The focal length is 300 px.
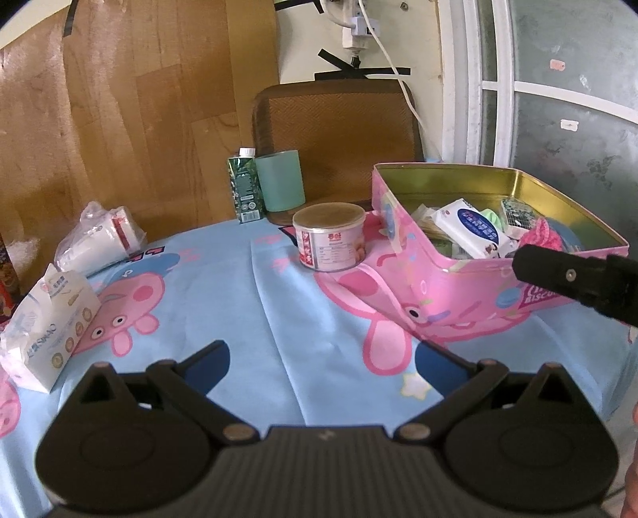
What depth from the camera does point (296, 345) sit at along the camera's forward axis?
0.23m

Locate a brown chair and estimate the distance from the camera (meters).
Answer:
(339, 132), 0.519 meters

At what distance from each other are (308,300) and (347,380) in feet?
0.32

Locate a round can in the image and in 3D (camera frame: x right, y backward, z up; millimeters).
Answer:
(329,241), at (2, -302, 31)

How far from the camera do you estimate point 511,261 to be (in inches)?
8.05

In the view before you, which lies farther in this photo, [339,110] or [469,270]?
[339,110]

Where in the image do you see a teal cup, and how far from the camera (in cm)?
[279,181], 46.9 cm

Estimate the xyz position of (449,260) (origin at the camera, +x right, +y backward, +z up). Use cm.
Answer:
(9.2, -21.0, 0.8)

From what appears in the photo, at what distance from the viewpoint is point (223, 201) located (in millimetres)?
523

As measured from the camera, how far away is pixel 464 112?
22.77 inches

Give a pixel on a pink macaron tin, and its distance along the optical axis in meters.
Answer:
(459,291), 0.221 meters

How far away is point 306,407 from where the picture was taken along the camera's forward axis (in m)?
0.19

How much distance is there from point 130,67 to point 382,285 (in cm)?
53.3

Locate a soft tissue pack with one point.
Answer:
(48, 331)

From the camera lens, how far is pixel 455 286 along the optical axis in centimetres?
21.9

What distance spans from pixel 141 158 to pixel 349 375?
0.49 meters

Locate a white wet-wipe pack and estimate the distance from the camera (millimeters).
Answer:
(471,227), 303 millimeters

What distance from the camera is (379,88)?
1.650 feet

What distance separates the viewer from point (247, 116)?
0.47 m

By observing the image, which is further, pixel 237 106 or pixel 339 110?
pixel 339 110

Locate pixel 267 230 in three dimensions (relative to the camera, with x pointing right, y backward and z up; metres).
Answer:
(-0.090, -0.440, 0.063)

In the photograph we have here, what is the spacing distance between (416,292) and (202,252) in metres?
0.29

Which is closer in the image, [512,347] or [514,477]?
[514,477]
